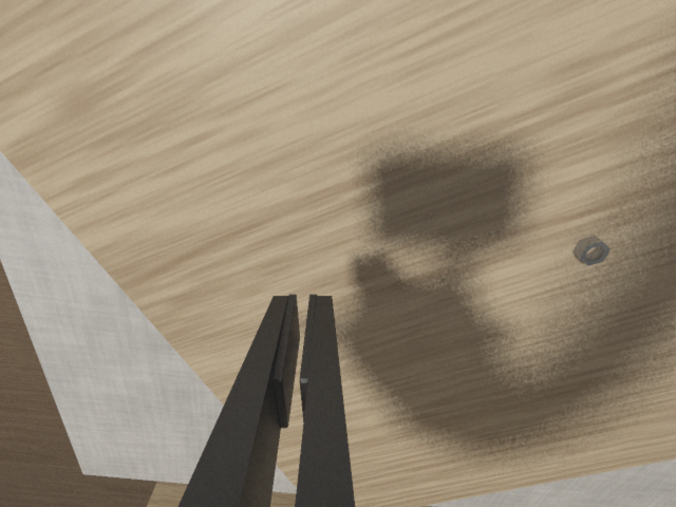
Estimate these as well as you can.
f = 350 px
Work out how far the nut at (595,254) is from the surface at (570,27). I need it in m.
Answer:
~0.109 meters
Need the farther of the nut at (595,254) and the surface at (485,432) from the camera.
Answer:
The surface at (485,432)
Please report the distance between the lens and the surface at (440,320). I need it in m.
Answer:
~0.212 meters
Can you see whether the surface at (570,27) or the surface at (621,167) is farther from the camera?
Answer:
The surface at (621,167)
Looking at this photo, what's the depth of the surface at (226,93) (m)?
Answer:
~0.150 meters
